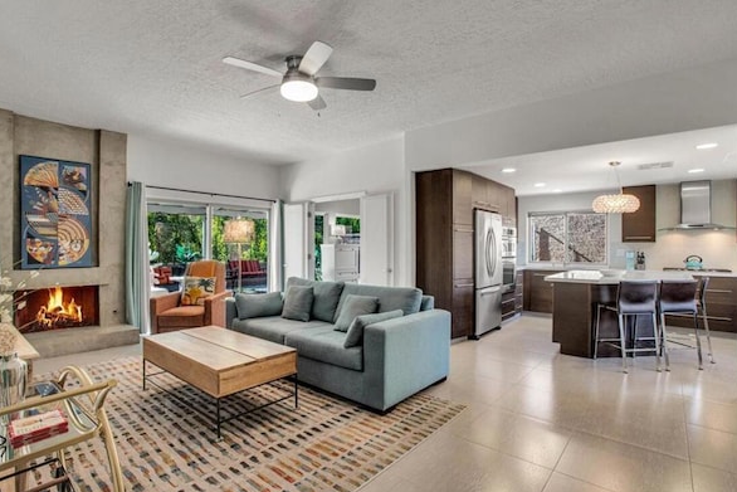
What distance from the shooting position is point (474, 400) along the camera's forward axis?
10.4 ft

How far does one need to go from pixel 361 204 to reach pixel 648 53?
12.5 ft

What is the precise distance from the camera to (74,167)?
15.9 feet

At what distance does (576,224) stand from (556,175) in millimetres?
2263

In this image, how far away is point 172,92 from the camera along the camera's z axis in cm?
377

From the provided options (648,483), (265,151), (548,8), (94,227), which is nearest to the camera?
(648,483)

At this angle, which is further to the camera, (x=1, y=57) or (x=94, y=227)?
(x=94, y=227)

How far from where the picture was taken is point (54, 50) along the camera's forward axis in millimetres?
2948

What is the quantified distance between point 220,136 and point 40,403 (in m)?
4.79

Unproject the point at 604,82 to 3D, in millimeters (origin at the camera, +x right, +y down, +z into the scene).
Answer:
(2207, -1533, 3614)

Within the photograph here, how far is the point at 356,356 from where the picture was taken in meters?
2.96

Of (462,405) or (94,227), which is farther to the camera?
(94,227)

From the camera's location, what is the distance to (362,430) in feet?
8.67

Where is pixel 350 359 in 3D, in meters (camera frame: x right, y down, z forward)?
(-0.15, 0.90, 3.00)

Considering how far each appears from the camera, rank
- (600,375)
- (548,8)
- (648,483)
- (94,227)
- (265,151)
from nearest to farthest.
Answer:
(648,483) < (548,8) < (600,375) < (94,227) < (265,151)

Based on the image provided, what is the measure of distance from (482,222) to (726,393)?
300cm

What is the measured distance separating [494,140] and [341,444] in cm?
356

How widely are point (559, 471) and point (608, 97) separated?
132 inches

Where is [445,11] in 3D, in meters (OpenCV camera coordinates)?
(0.50, -1.53, 2.51)

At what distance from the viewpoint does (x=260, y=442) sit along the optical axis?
248 cm

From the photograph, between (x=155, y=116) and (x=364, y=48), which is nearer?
(x=364, y=48)

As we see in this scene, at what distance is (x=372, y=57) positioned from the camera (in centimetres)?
312

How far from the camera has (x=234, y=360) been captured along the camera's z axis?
2.69 metres
